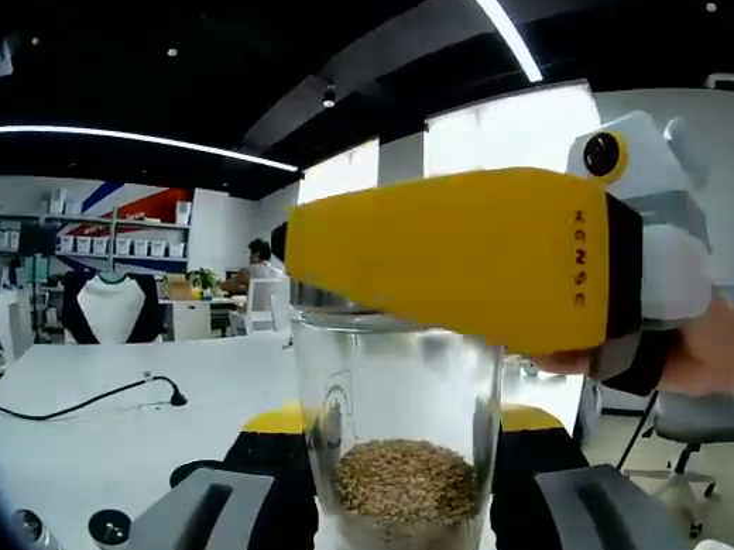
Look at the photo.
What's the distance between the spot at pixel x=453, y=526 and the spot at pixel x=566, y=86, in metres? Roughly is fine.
2.86
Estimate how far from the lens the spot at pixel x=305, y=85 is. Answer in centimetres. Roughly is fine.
232
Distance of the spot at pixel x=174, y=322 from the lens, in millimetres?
2300
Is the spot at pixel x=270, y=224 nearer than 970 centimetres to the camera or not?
yes
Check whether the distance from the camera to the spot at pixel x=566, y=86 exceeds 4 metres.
no
